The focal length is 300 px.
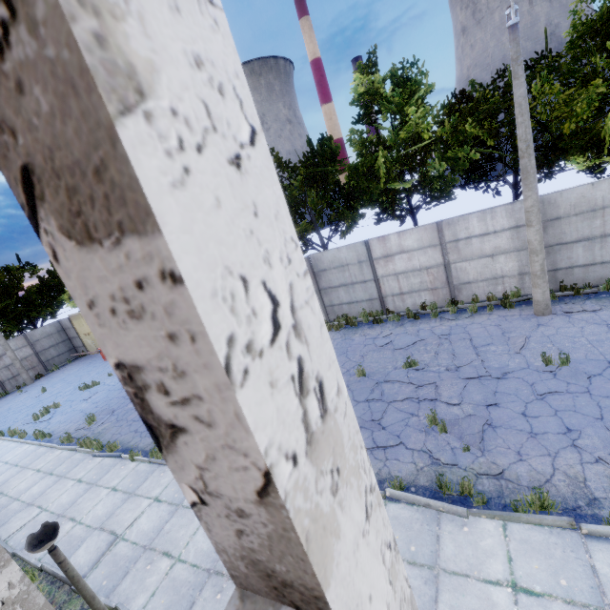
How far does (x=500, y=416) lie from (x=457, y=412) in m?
0.93

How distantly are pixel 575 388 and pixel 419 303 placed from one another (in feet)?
23.2

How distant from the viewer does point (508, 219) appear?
11.3 m

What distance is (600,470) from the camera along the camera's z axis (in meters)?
5.36

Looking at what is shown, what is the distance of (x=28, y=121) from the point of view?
445mm

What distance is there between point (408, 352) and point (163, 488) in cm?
869

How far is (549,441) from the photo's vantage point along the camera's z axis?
6.15 m

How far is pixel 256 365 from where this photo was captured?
558mm

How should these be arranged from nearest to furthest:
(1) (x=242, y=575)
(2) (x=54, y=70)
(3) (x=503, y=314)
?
(2) (x=54, y=70), (1) (x=242, y=575), (3) (x=503, y=314)

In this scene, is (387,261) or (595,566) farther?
(387,261)

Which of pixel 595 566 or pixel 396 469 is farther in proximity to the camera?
pixel 396 469

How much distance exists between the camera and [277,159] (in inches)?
599

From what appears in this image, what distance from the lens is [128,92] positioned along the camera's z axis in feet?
1.35

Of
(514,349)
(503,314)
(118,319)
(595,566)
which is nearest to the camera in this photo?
(118,319)

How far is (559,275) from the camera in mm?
11344

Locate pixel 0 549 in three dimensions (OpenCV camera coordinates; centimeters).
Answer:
(-503, 404, 504)

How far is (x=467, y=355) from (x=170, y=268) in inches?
423

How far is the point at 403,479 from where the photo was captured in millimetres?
6379

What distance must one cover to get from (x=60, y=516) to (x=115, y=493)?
5.19ft

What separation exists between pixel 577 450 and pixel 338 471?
24.7ft

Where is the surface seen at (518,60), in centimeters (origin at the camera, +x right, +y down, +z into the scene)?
(581, -666, 831)

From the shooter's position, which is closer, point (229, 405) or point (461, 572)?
point (229, 405)

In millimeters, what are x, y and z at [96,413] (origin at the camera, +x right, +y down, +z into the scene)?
(-9981, 5185, 14617)
